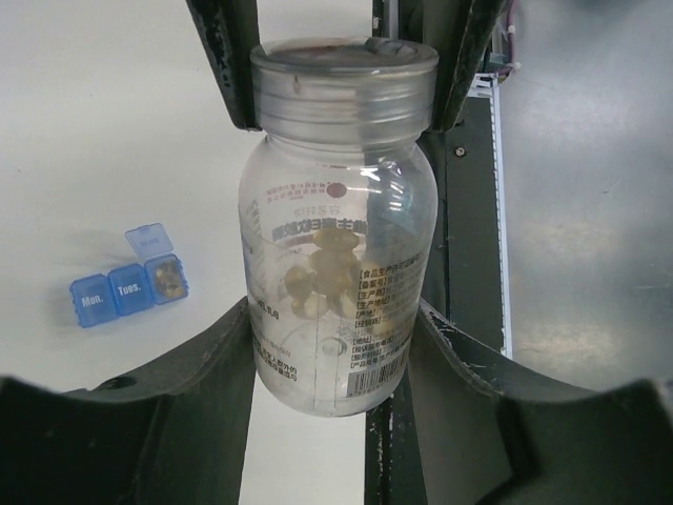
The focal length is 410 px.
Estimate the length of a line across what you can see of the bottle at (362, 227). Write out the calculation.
Real size ~ 5.0 cm
Edge pixels: (241, 227), (433, 227)
Apparent size = 433 - 241 = 192 px
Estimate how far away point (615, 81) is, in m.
0.505
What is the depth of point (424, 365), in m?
0.111
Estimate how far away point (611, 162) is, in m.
0.481
